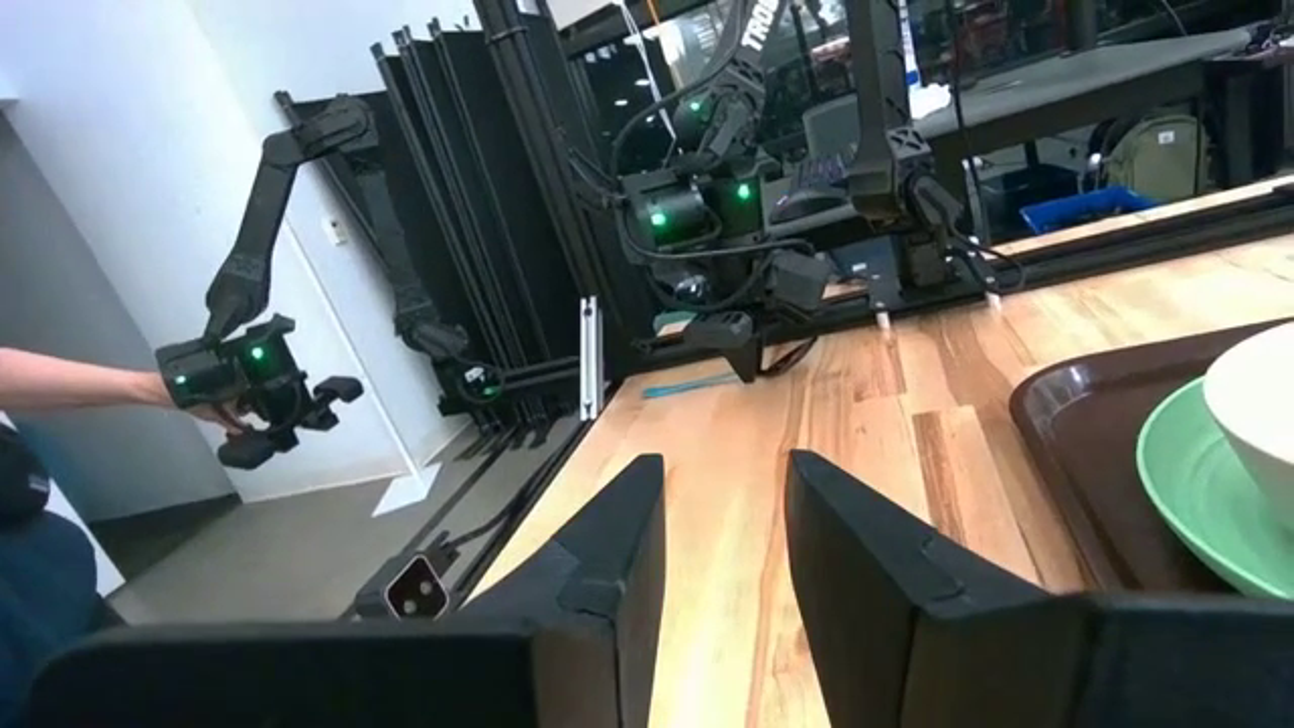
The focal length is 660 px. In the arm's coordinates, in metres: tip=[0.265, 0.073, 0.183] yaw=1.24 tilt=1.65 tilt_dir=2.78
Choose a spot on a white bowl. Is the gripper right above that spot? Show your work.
White bowl: pixel (1250, 373)
Spot straight below the gripper: below the picture
Offset right in the picture ≈ 0.242 m
Offset up in the picture ≈ 0.190 m
Picture right, in the arm's axes = (cos(yaw), sin(yaw)) = (cos(1.24), sin(1.24)) = (0.325, 0.946)
Picture up, in the arm's axes = (-sin(yaw), cos(yaw)) = (-0.946, 0.325)
Move = offset right × picture right + offset up × picture up = 0.242 × (0.325, 0.946) + 0.190 × (-0.946, 0.325) = (-0.101, 0.291) m
Target = tip + move = (0.265, 0.073) + (-0.101, 0.291) = (0.164, 0.364) m
Distance to move = √((-0.101)² + 0.291²) = 0.308 m
Lined up (within 0.02 m)? 0.308 ≥ 0.02, so no
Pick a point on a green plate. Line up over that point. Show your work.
Green plate: pixel (1202, 488)
Spot straight below the gripper: below the picture
Offset right in the picture ≈ 0.206 m
Offset up in the picture ≈ 0.177 m
Picture right, in the arm's axes = (cos(yaw), sin(yaw)) = (cos(1.24), sin(1.24)) = (0.325, 0.946)
Picture up, in the arm's axes = (-sin(yaw), cos(yaw)) = (-0.946, 0.325)
Move = offset right × picture right + offset up × picture up = 0.206 × (0.325, 0.946) + 0.177 × (-0.946, 0.325) = (-0.100, 0.252) m
Target = tip + move = (0.265, 0.073) + (-0.100, 0.252) = (0.165, 0.325) m
Distance to move = √((-0.100)² + 0.252²) = 0.271 m
Lined up before the move (within 0.02 m)? 0.271 ≥ 0.02, so no
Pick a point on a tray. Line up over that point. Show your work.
Tray: pixel (1084, 403)
Spot straight below the gripper: below the picture
Offset right in the picture ≈ 0.233 m
Offset up in the picture ≈ 0.313 m
Picture right, in the arm's axes = (cos(yaw), sin(yaw)) = (cos(1.24), sin(1.24)) = (0.325, 0.946)
Picture up, in the arm's axes = (-sin(yaw), cos(yaw)) = (-0.946, 0.325)
Move = offset right × picture right + offset up × picture up = 0.233 × (0.325, 0.946) + 0.313 × (-0.946, 0.325) = (-0.220, 0.322) m
Target = tip + move = (0.265, 0.073) + (-0.220, 0.322) = (0.045, 0.395) m
Distance to move = √((-0.220)² + 0.322²) = 0.390 m
Lined up before the move (within 0.02 m)? 0.390 ≥ 0.02, so no
